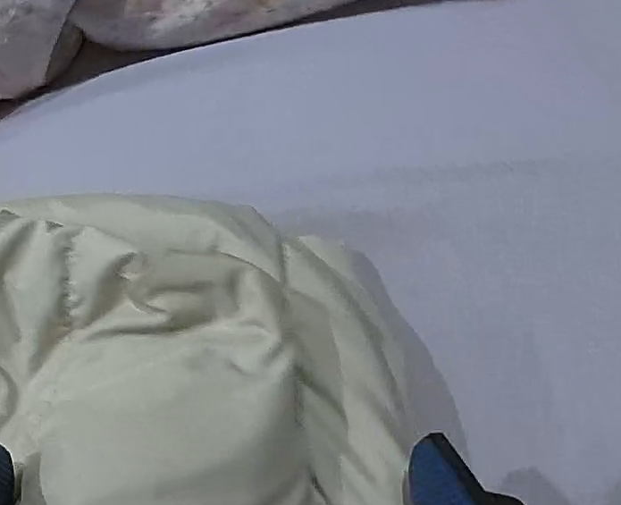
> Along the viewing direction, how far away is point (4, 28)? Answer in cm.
25.8 cm, roughly.
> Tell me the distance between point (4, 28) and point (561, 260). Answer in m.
Around 0.303 m, point to point.
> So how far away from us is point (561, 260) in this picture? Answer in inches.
That's 8.5 in.
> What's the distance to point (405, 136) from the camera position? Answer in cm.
I'd estimate 25.1 cm.
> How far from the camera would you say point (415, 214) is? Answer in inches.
That's 9.0 in.
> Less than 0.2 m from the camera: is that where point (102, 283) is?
Yep
